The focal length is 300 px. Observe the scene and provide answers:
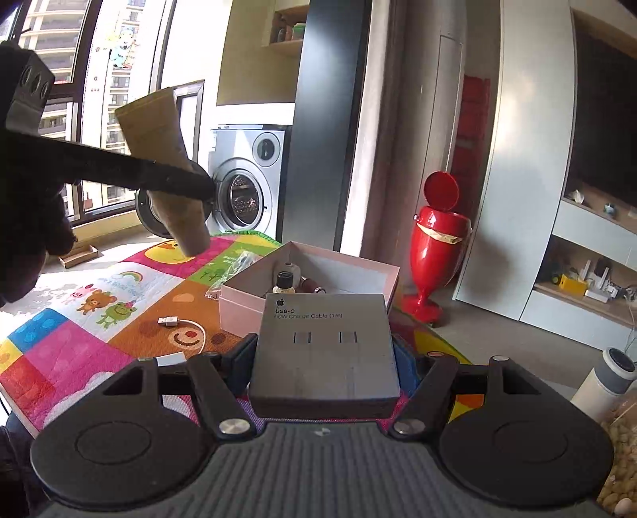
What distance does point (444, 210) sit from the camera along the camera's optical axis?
124.7 cm

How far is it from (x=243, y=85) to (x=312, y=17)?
753 millimetres

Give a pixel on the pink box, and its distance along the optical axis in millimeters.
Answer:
[311, 279], 486 millimeters

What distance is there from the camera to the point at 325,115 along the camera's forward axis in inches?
48.90

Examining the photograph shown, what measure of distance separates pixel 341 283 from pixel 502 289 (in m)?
1.40

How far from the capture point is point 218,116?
5.214ft

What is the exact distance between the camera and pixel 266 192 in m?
1.53

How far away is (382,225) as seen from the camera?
1512 mm

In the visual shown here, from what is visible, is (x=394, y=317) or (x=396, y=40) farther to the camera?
(x=396, y=40)

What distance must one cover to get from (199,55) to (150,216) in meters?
1.19

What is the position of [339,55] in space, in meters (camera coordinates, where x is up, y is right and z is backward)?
(0.975, 0.080, -1.102)

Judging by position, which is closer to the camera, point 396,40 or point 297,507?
point 297,507

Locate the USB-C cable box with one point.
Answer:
(325, 347)

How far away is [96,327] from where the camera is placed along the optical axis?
321 mm

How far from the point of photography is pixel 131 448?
0.04m

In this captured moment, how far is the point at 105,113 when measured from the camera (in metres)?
1.60

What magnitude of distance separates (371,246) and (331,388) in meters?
1.41

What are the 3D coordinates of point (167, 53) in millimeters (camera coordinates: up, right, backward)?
(1745, -1261, -1689)

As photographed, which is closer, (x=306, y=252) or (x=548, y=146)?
(x=306, y=252)
